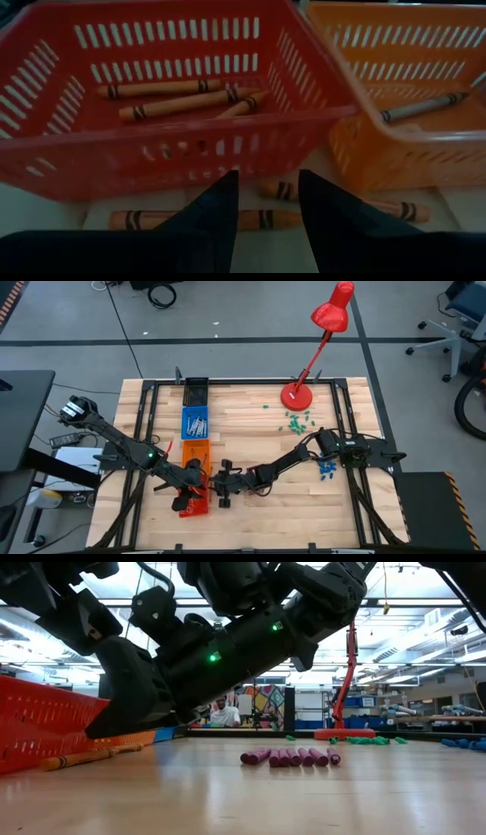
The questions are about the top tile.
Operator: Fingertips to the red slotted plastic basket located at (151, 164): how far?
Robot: 0.050 m
